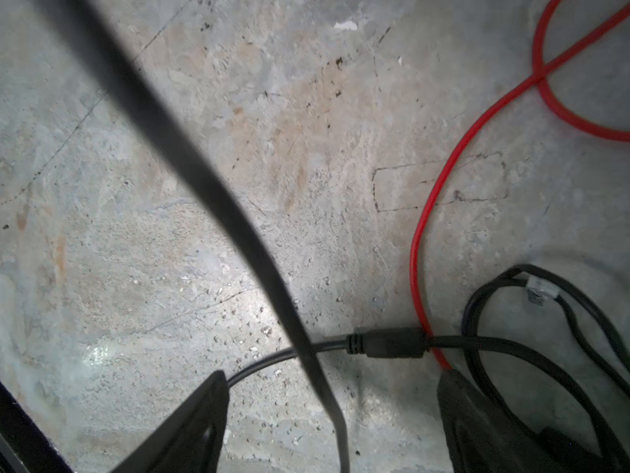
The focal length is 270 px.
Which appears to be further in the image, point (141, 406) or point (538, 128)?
point (141, 406)

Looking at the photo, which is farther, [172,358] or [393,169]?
[172,358]

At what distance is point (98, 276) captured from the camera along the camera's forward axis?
0.565 ft

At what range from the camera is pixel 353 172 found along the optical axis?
12.4 centimetres

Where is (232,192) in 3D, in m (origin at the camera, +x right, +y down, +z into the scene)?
(-0.043, -0.022, 0.144)

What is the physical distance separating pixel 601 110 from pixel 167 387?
237mm

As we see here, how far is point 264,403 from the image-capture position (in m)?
0.137

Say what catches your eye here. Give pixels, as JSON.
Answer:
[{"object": "loose black cable", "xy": [231, 205]}]

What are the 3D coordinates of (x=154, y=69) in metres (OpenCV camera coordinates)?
(-0.093, -0.091, 0.161)

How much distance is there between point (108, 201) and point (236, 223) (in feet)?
0.294

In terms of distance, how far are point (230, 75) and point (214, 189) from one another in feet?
0.189

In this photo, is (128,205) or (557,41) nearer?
(557,41)

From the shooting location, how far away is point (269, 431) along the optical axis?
136mm

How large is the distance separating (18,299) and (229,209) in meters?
0.168

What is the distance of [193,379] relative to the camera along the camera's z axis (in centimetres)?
15.0

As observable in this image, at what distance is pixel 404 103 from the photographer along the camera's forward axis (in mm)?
117

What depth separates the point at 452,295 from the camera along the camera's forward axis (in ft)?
0.362

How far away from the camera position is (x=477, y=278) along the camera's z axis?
0.353 ft
